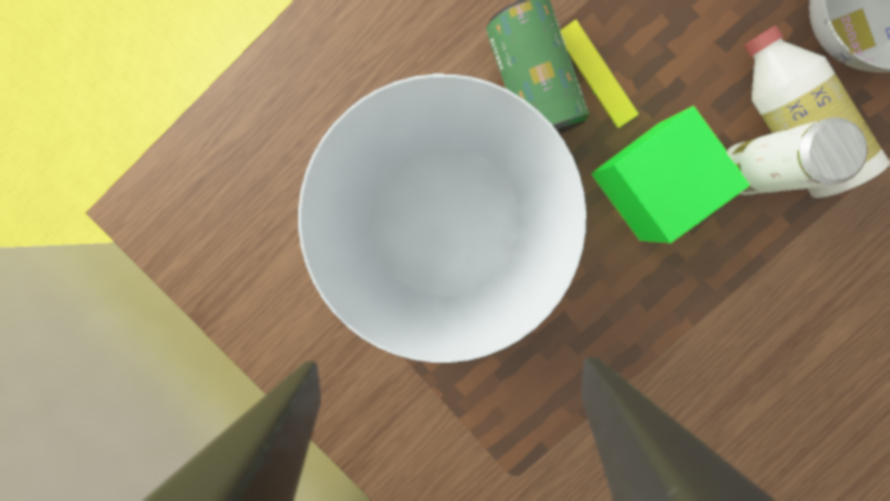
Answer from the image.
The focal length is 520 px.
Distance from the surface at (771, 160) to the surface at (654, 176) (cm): 10
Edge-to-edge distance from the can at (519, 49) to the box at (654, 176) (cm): 5
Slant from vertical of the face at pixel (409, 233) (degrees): 90
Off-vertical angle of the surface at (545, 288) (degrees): 4
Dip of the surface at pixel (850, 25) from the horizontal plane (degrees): 0
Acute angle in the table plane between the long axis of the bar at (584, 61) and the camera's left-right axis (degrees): 56
